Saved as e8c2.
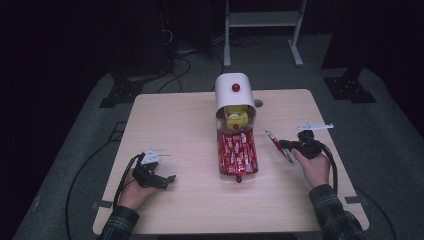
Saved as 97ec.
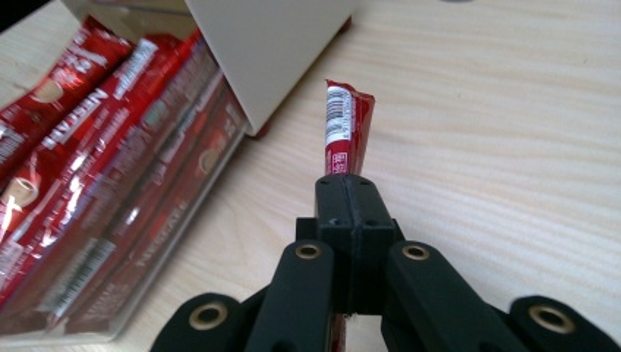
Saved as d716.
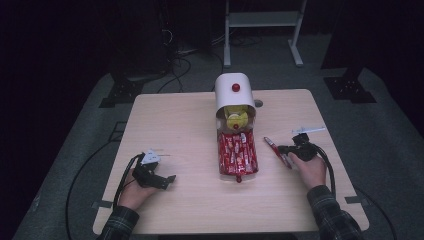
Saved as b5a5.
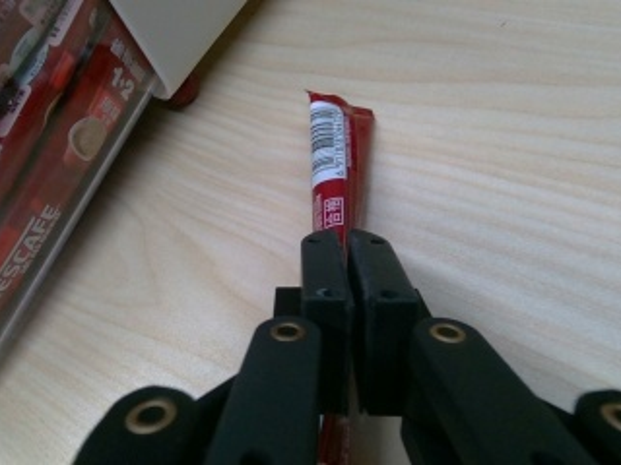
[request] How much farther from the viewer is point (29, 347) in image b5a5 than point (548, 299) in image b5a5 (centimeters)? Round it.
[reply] 2
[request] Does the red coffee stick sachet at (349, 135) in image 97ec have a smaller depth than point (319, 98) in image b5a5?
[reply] yes
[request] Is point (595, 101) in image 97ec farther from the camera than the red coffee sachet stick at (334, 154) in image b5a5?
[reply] yes
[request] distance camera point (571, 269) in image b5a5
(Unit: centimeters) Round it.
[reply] 12
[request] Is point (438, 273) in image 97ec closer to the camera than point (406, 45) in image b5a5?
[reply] yes
